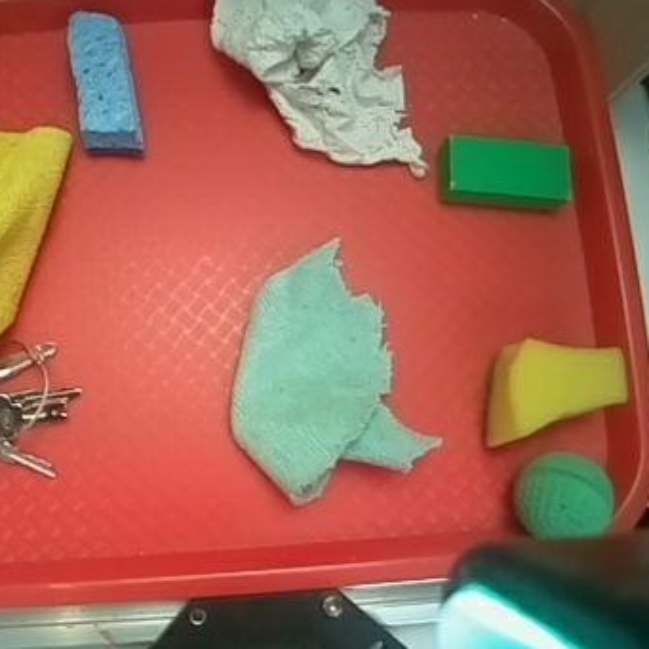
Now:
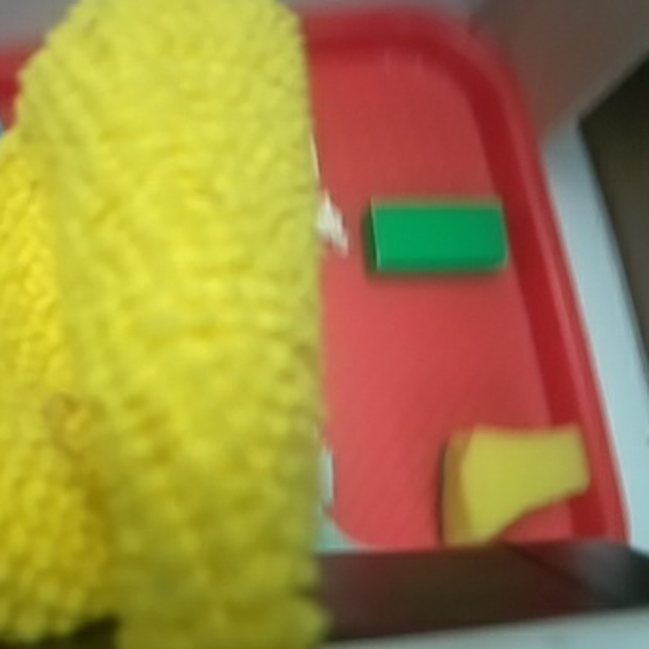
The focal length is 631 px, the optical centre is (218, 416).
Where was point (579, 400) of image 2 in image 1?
[624, 328]
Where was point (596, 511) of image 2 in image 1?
[631, 430]
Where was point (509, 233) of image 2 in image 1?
[573, 176]
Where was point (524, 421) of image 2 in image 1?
[572, 342]
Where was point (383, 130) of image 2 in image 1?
[466, 73]
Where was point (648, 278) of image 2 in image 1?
out of view
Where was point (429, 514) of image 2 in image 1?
[476, 419]
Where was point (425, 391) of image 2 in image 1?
[483, 309]
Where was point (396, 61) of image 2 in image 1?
[483, 14]
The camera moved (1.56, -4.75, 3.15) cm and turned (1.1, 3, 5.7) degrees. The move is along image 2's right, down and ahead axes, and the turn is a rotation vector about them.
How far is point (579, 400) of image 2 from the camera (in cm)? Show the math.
Match in image 1: (624, 328)
Lens distortion: too large to triangulate
Estimated depth ≈ 27.3 cm
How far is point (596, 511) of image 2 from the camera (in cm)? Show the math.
Match in image 1: (631, 430)
Lens distortion: too large to triangulate
Estimated depth ≈ 26.6 cm
